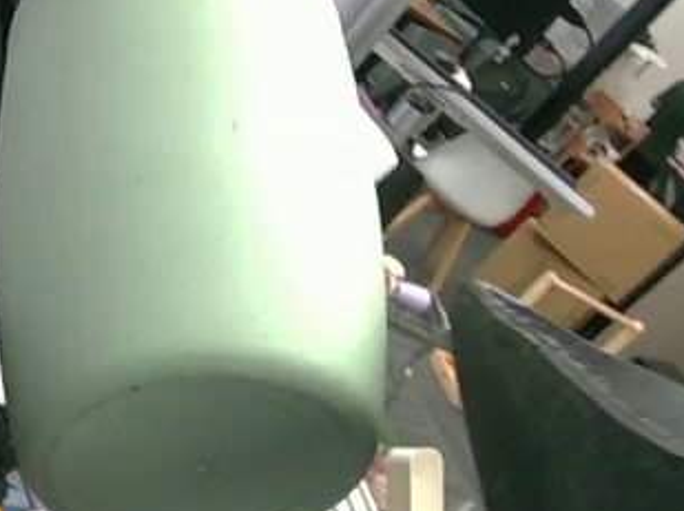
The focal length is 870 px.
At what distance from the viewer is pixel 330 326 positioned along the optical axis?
11.8 centimetres

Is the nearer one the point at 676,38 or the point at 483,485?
the point at 483,485

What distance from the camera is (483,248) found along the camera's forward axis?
4435 mm

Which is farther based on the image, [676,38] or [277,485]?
[676,38]

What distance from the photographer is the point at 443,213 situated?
4.182 metres

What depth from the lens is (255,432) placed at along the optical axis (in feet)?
0.399

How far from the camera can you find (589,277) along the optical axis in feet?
14.186

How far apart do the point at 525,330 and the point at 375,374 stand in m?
0.021

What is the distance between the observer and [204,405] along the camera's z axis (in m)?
0.115

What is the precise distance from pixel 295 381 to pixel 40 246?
0.044m

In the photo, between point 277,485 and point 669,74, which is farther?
point 669,74

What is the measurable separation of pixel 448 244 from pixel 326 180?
3.993m

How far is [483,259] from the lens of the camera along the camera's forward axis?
444.4 cm

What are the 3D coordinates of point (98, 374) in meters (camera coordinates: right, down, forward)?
(-0.031, 0.015, 0.110)

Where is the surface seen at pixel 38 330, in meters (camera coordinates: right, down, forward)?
(-0.043, 0.011, 0.118)

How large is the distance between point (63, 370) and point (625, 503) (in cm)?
6.8

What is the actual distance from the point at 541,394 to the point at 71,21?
0.101 m

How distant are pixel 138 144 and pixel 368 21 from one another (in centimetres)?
75.0

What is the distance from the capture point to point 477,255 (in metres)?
4.434

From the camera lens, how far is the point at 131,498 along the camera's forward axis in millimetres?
130

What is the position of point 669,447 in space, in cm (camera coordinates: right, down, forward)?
(2.9, 1.7, 8.5)
